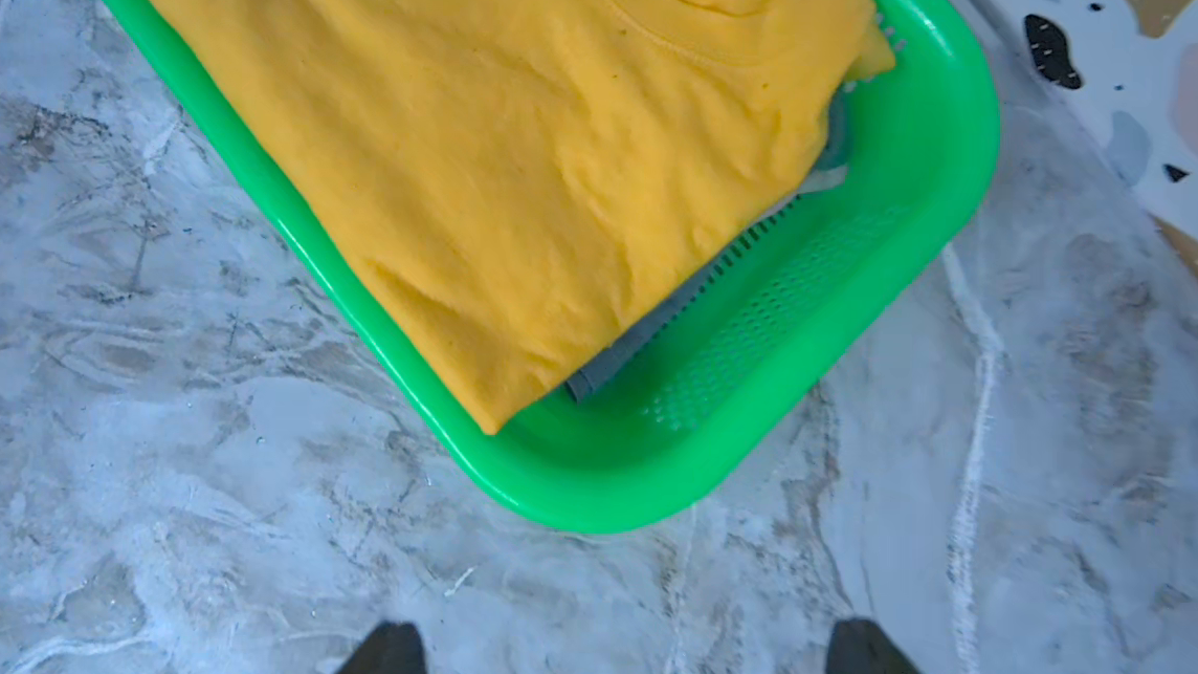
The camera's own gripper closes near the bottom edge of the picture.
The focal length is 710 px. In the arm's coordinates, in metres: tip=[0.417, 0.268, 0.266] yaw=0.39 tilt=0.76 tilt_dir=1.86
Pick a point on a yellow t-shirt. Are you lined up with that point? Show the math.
Yellow t-shirt: pixel (529, 56)
Where the gripper would land if lowered vertically: (579, 532)
Error right in the image ~ -0.029 m
Error up in the image ~ 0.177 m
Image right, in the arm's axes = (cos(yaw), sin(yaw)) = (cos(0.39), sin(0.39)) = (0.925, 0.380)
Image up, in the arm's axes = (-sin(yaw), cos(yaw)) = (-0.380, 0.925)
Move = error right * image right + error up * image up = -0.029 * (0.925, 0.380) + 0.177 * (-0.380, 0.925) = (-0.094, 0.153) m
New position = tip + move = (0.417, 0.268) + (-0.094, 0.153) = (0.323, 0.421) m
Length of the move = sqrt((-0.094)**2 + 0.153**2) = 0.180 m
Lined up (within 0.02 m)? 0.180 >= 0.02, so no
